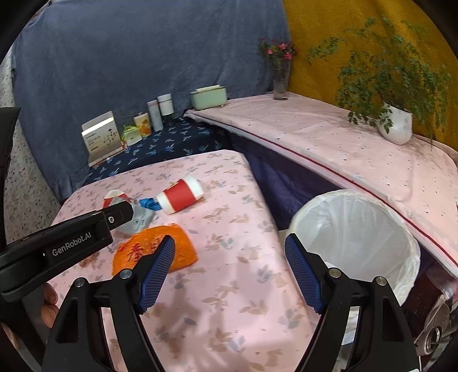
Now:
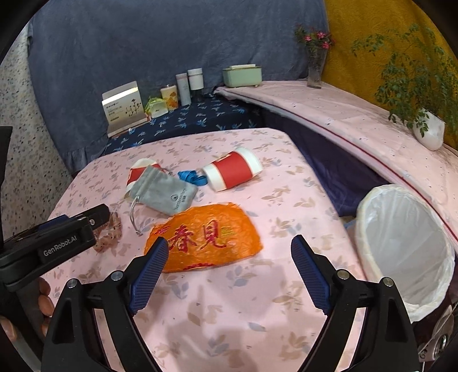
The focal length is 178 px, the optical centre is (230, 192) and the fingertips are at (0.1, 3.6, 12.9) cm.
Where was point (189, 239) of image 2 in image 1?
[140, 253]
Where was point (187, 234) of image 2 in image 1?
[139, 249]
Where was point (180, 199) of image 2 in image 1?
[140, 223]
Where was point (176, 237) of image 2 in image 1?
[132, 252]
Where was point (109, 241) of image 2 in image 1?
[89, 258]
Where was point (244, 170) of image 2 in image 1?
[188, 195]
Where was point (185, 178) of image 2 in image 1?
[144, 205]
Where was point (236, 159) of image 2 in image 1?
[181, 186]
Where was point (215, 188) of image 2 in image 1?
[166, 212]
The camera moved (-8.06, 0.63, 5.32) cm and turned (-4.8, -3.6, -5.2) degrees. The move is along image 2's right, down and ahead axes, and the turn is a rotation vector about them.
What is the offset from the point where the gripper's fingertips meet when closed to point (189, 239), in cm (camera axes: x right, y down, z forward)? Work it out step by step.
Match in image 1: (140, 253)
Lens distortion: too large to triangulate
Depth by eye: about 19.6 cm
Right of the camera: about -4.7 cm
Down from the camera: about 5.5 cm
Offset = (right, down, depth) - fingertips = (-4.7, 5.5, 19.6) - (0.1, 3.6, 12.9) = (-4.8, 1.9, 6.7) cm
Between the fingers? no
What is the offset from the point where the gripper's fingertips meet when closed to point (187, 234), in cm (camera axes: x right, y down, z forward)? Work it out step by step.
Match in image 1: (139, 249)
Lens distortion: too large to triangulate
Depth by eye: about 19.9 cm
Right of the camera: about -5.0 cm
Down from the camera: about 4.9 cm
Offset = (right, down, depth) - fingertips = (-5.0, 4.9, 19.9) - (0.1, 3.6, 12.9) = (-5.1, 1.3, 7.0) cm
Between the fingers? no
